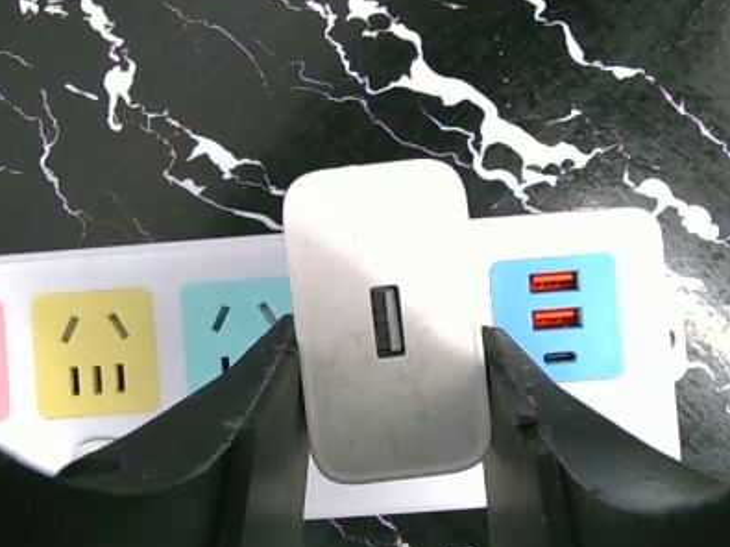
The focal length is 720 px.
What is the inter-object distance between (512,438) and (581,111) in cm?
14.8

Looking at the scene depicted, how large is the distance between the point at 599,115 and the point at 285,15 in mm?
104

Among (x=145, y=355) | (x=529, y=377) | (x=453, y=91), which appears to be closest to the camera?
(x=529, y=377)

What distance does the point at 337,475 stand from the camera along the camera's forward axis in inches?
4.89

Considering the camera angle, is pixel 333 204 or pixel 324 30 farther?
pixel 324 30

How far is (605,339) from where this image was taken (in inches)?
7.44

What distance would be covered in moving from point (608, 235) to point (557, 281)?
0.02 m

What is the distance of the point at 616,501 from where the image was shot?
0.202 ft

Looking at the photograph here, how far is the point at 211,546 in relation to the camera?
0.07m

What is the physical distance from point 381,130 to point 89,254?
0.09 m

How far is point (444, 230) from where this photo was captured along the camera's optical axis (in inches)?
4.63

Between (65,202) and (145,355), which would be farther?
(65,202)

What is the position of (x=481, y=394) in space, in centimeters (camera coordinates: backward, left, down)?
(-12.2, -2.0, 2.0)

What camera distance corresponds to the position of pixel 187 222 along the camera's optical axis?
230 millimetres

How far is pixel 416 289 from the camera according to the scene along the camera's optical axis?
11.9 centimetres

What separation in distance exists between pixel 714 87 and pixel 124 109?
0.18 metres

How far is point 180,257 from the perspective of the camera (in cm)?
20.0

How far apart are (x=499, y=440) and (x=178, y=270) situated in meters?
0.12

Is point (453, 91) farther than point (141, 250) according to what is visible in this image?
Yes

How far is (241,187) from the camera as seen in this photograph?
0.23 metres

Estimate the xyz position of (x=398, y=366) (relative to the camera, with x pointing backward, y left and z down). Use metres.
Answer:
(-0.121, -0.006, 0.016)

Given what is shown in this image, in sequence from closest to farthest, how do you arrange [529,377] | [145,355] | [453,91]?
1. [529,377]
2. [145,355]
3. [453,91]

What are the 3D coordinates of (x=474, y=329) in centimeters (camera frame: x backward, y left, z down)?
(-12.1, -1.8, 0.9)
